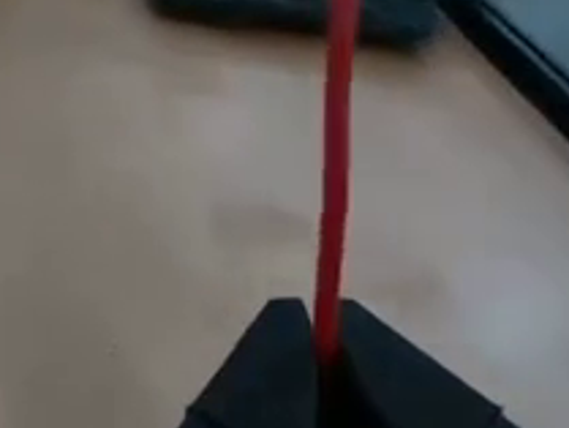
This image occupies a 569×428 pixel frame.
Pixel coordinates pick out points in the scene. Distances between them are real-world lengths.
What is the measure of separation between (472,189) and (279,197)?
3.82 inches

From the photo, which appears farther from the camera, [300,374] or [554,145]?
[554,145]

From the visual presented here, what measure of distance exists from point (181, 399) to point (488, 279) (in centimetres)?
14.6

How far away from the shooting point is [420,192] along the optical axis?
398 millimetres

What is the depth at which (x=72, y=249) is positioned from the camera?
31.1cm

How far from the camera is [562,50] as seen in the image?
2.601 meters

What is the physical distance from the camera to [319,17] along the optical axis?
18.55 inches

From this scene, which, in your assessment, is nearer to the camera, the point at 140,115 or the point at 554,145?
the point at 140,115

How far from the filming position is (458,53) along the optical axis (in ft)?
1.700

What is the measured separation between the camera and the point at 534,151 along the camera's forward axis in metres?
0.452

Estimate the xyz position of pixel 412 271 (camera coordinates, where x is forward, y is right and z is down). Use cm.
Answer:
(35.3, 5.0, 2.2)

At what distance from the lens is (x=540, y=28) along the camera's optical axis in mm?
2685

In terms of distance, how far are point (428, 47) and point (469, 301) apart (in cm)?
20.8

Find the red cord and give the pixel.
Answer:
(336, 99)

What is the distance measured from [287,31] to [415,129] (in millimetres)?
96

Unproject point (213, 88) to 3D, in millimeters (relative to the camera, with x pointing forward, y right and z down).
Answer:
(418, -34, -60)

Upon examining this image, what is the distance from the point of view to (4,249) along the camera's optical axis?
0.988 feet

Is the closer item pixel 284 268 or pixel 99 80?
pixel 284 268
